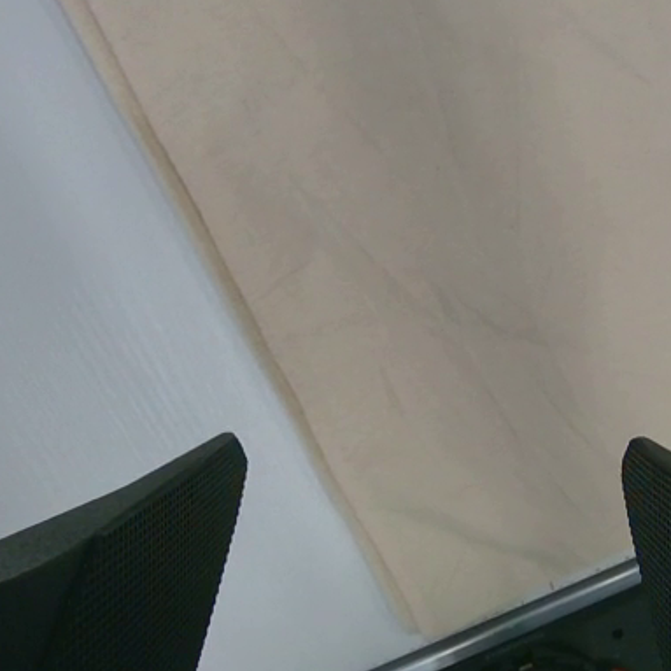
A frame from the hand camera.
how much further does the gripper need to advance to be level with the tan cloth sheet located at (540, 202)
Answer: 16.9 centimeters
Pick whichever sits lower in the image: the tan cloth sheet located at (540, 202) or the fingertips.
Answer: the fingertips
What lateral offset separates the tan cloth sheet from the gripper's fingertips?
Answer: right: 4.6 centimeters
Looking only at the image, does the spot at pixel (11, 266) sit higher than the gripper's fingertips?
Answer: yes
